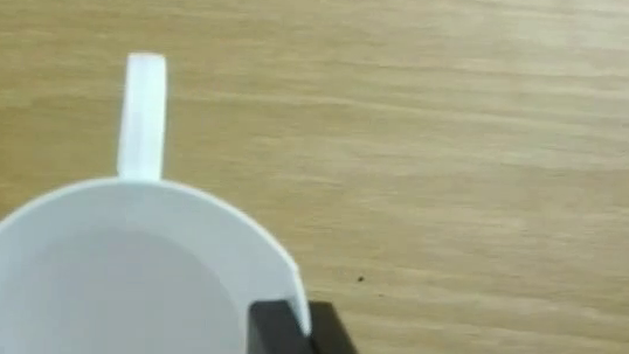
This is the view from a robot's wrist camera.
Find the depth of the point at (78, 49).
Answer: 11.5 inches
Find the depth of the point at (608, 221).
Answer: 12.5 inches
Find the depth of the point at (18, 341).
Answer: 6.8 inches
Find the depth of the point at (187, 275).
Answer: 7.1 inches
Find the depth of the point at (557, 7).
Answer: 12.6 inches
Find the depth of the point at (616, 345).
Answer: 12.4 inches
